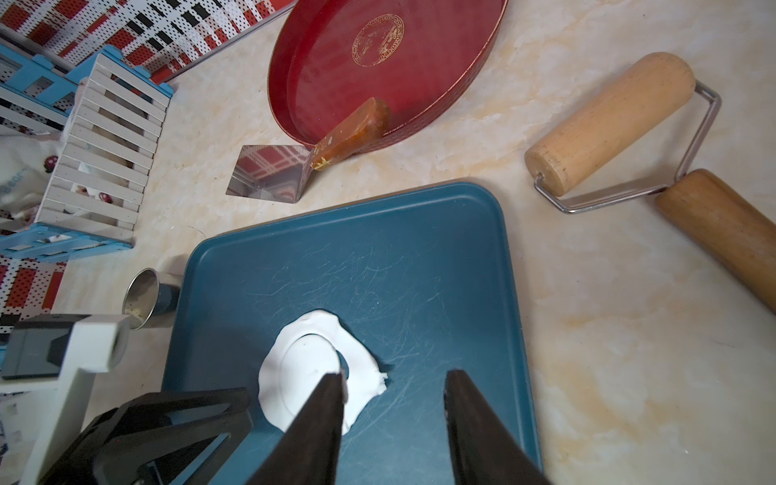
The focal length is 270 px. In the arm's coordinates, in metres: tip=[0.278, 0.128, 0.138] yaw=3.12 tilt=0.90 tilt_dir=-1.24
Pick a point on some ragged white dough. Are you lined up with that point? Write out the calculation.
Ragged white dough: at (303, 357)
Spot straight below the gripper: (456, 370)
Offset right in the image: about -0.134 m
Offset up in the image: about 0.006 m
Image right, in the arm's axes = (cos(yaw), sin(yaw)) = (cos(3.12), sin(3.12)) = (-1.000, 0.022)
Image up, in the arm's axes = (-sin(yaw), cos(yaw)) = (-0.022, -1.000)
Move = offset right * image right + offset up * image up = -0.134 * (-1.000, 0.022) + 0.006 * (-0.022, -1.000) = (0.134, -0.009) m
Target = tip + move = (0.278, 0.128) + (0.134, -0.009) = (0.412, 0.119) m
Distance to move = sqrt(0.134^2 + (-0.009)^2) = 0.134 m
Lined up (within 0.02 m)? 0.134 >= 0.02, so no
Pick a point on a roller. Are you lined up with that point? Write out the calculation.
Roller: at (701, 206)
Spot straight below the gripper: (456, 370)
Offset right in the image: about 0.146 m
Offset up in the image: about 0.083 m
Image right, in the arm's axes = (cos(yaw), sin(yaw)) = (cos(3.12), sin(3.12)) = (-1.000, 0.022)
Image up, in the arm's axes = (-sin(yaw), cos(yaw)) = (-0.022, -1.000)
Move = offset right * image right + offset up * image up = 0.146 * (-1.000, 0.022) + 0.083 * (-0.022, -1.000) = (-0.148, -0.080) m
Target = tip + move = (0.278, 0.128) + (-0.148, -0.080) = (0.130, 0.048) m
Distance to move = sqrt((-0.148)^2 + (-0.080)^2) = 0.168 m
Lined up (within 0.02 m)? 0.168 >= 0.02, so no
